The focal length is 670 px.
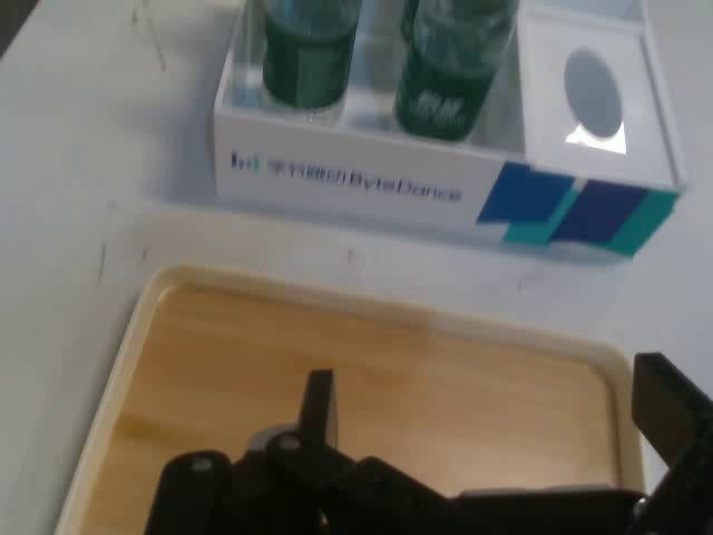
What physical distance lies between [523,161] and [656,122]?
4.53 inches

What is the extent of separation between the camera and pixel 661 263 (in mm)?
492

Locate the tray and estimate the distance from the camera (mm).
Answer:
[368, 390], 399 mm

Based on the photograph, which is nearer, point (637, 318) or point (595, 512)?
point (595, 512)

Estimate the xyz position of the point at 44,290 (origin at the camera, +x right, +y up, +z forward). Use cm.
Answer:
(-18.4, -1.4, 40.0)

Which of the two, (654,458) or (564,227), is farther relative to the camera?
(564,227)

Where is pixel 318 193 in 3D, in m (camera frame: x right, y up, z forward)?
(-0.026, 0.049, 0.447)

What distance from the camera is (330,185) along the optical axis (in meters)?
0.44

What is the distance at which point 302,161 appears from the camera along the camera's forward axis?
16.65 inches

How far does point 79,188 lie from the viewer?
0.44 m

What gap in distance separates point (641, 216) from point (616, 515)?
38.3 cm

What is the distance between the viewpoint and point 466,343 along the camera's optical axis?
0.43 meters

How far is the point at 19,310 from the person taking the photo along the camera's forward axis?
39.1cm

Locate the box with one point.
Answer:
[447,190]

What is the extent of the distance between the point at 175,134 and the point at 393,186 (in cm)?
16.3

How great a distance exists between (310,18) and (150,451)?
0.26 m

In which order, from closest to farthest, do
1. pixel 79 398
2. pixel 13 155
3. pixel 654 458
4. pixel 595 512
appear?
pixel 595 512, pixel 79 398, pixel 654 458, pixel 13 155

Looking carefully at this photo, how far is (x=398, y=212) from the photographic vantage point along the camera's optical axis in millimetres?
460

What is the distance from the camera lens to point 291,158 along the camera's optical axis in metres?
0.42
